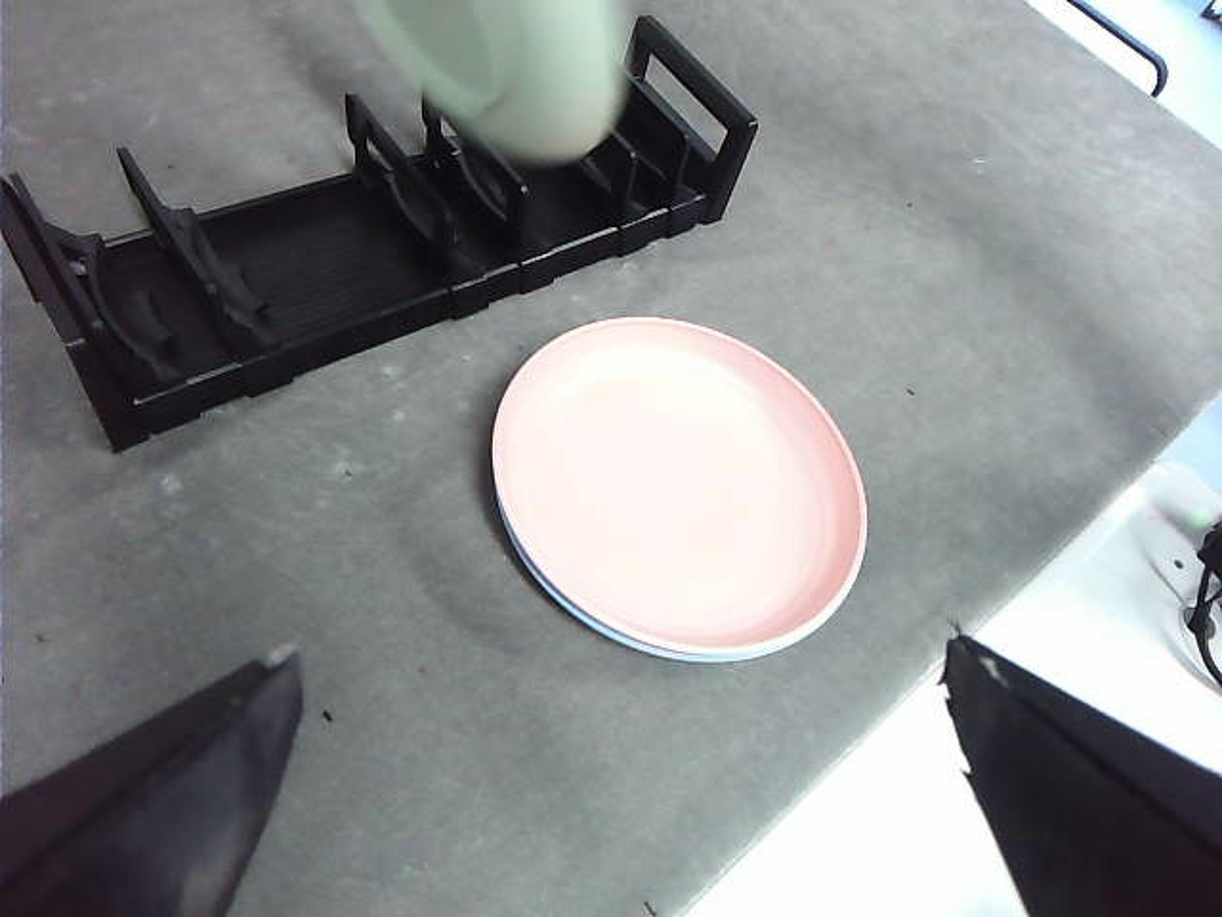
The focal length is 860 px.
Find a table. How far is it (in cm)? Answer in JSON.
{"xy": [382, 593], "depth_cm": 41.1}
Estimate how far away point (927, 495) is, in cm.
51.8
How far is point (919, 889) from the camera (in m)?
0.395
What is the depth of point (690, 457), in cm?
48.5
